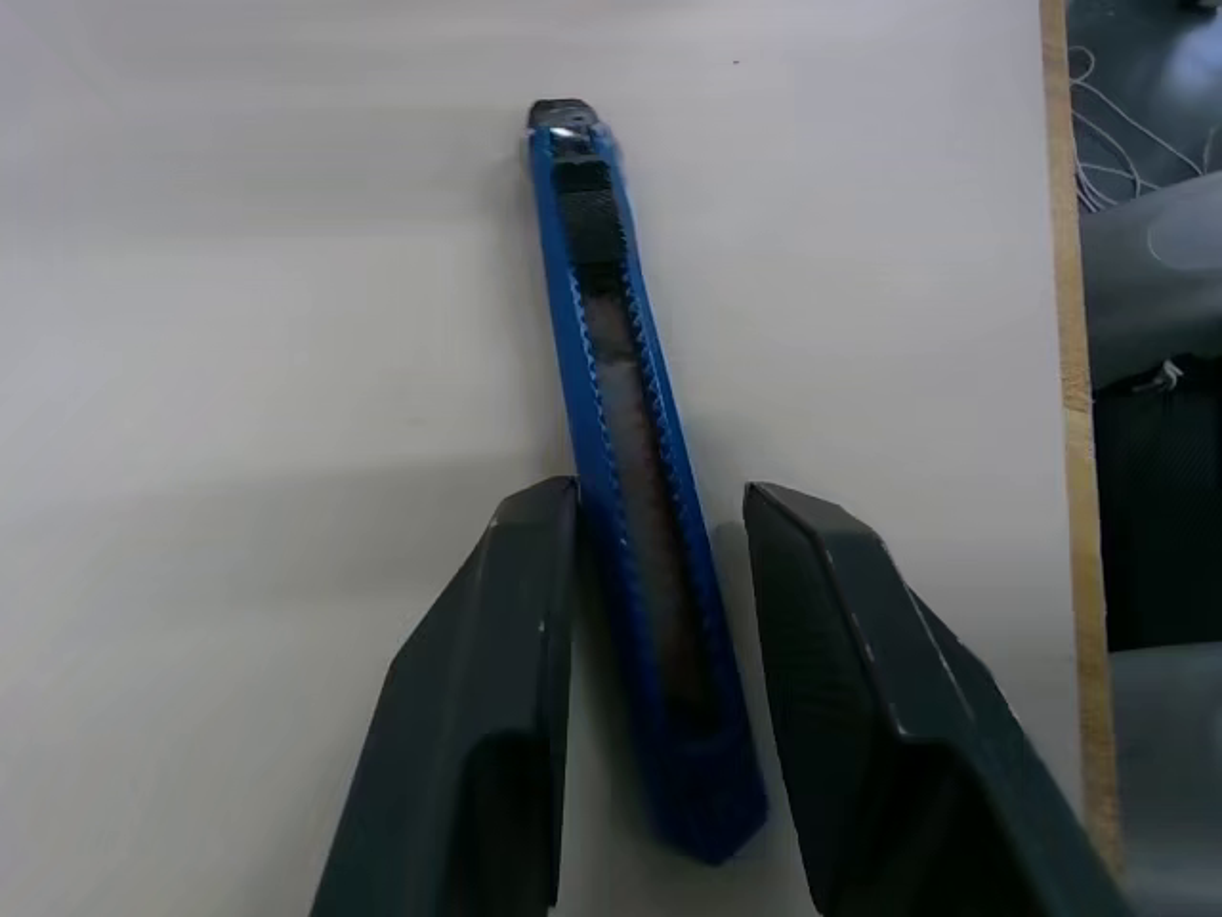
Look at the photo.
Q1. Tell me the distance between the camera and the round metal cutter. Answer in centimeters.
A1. Round metal cutter not found.

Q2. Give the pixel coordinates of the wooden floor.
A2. Not in this picture.

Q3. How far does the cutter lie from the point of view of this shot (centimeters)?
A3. Roughly 10.8 centimeters.

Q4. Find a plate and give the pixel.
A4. Not in frame.

